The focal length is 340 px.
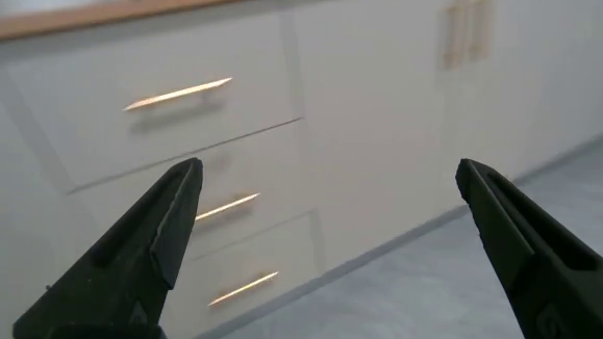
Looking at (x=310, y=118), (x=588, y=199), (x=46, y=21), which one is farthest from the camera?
(x=588, y=199)

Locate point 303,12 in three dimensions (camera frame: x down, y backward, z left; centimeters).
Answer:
(-26.4, -57.2, -0.4)

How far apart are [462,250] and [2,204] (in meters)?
1.028

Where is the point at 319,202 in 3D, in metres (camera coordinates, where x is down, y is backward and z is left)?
(0.076, -0.784, -0.042)

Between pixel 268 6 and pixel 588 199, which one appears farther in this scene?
pixel 588 199

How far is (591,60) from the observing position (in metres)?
1.080

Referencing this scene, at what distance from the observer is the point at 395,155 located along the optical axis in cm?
84.0

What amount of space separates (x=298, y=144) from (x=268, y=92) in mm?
129

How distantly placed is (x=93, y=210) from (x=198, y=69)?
288mm

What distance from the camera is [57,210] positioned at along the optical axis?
53.0 cm

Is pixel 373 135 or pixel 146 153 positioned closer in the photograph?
pixel 146 153

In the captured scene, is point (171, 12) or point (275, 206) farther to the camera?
point (275, 206)

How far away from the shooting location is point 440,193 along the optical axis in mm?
1020

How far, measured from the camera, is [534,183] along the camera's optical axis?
1.178 m

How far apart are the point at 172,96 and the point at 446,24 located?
0.587m

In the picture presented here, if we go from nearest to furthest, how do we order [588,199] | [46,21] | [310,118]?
[46,21] → [310,118] → [588,199]

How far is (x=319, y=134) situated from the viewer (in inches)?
27.55

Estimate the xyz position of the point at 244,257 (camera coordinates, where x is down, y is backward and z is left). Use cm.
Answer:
(19.6, -75.0, 12.6)

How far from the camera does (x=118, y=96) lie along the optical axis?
1.626ft

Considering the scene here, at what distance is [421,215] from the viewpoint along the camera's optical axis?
102.9cm

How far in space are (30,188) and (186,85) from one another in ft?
0.897

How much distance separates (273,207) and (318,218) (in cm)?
13.4

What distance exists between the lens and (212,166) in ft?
2.024
